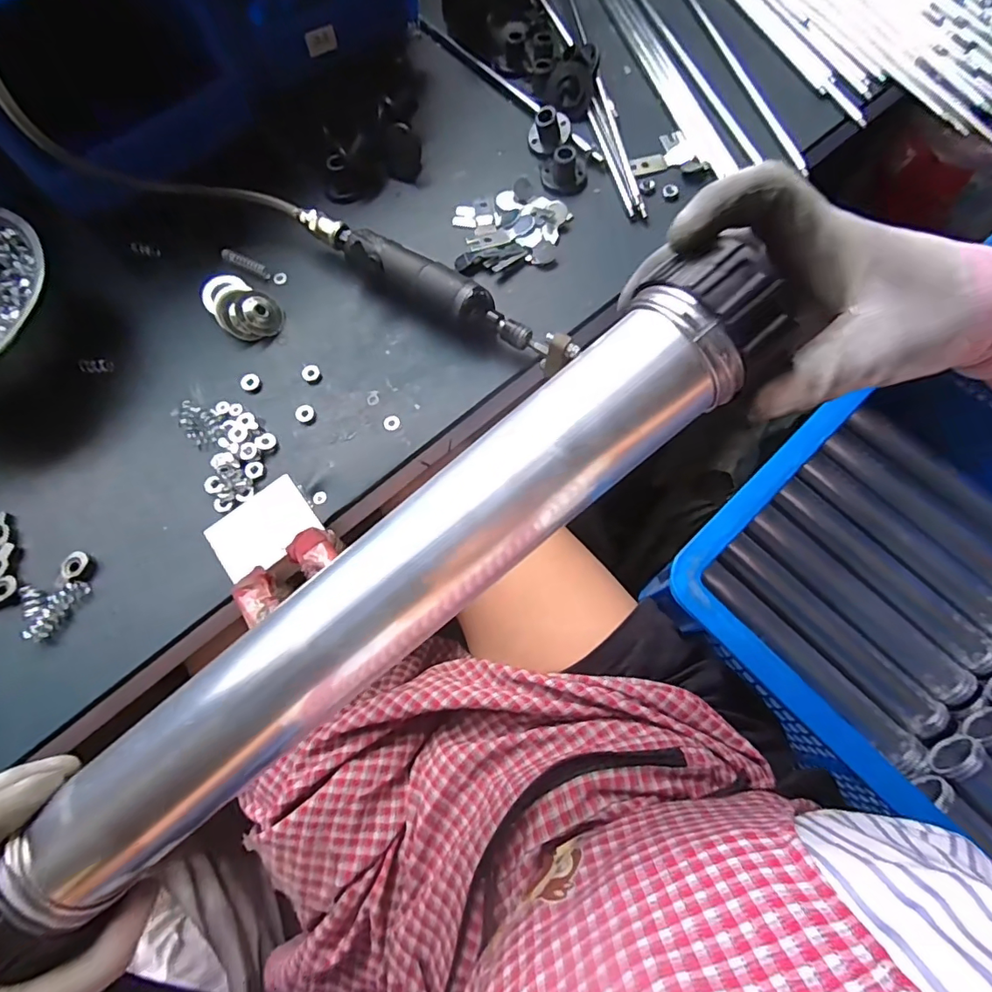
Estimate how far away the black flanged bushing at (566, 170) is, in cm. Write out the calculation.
Edge pixels: (563, 144), (563, 196)
Real size parallel to the image plane ≈ 4.9 cm
Apparent size = 196 - 144 = 52 px
Focal length ≈ 500 px
Distance from the camera = focal length * real size / apparent size = 500 * 4.9 / 52 = 47.1 cm
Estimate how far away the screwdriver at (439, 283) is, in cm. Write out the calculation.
Edge pixels: (299, 213), (569, 363)
Real size parallel to the image plane ≈ 26.2 cm
Apparent size = sqrt((569 - 299)^2 + (363 - 213)^2) = 309 px
Distance from the camera = focal length * real size / apparent size = 500 * 26.2 / 309 = 42.4 cm
